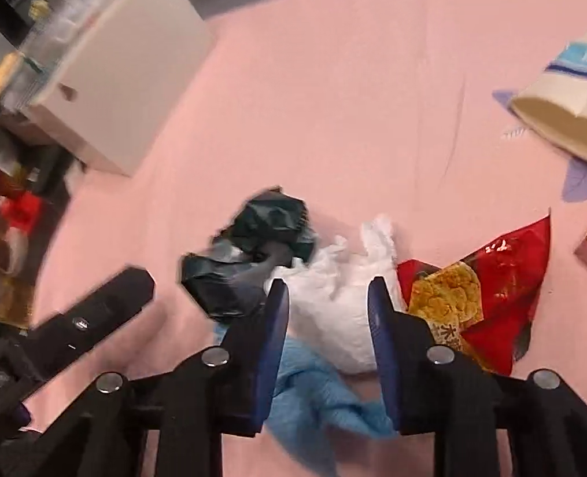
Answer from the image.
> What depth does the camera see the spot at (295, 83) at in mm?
265 millimeters
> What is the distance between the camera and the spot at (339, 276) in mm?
152 millimeters
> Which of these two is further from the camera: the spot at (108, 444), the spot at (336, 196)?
the spot at (336, 196)
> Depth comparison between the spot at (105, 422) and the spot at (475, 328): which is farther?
the spot at (475, 328)
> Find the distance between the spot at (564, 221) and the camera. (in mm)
149 millimeters
